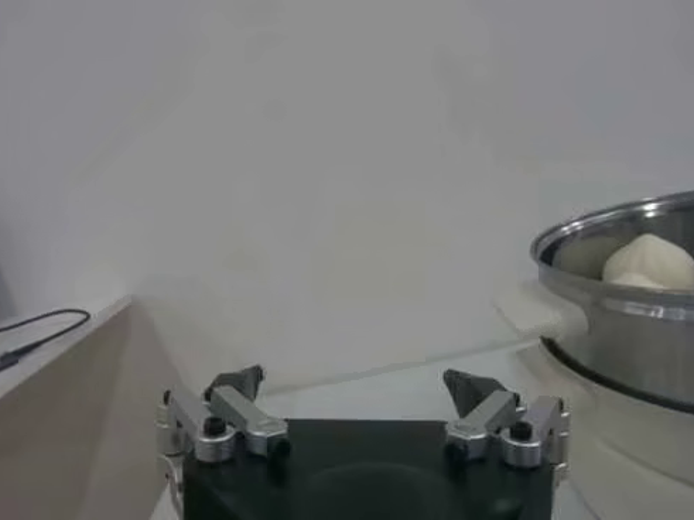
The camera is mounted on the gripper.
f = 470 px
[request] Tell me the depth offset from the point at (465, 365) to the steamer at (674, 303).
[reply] roughly -397 millimetres
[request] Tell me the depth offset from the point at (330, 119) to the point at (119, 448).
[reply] roughly 100 millimetres
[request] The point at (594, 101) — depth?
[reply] roughly 610 millimetres
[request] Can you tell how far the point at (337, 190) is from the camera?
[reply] roughly 632 millimetres
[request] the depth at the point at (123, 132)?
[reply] roughly 611 millimetres
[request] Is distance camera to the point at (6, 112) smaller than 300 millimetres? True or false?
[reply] false
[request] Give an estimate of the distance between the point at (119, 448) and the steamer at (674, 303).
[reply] roughly 752 millimetres
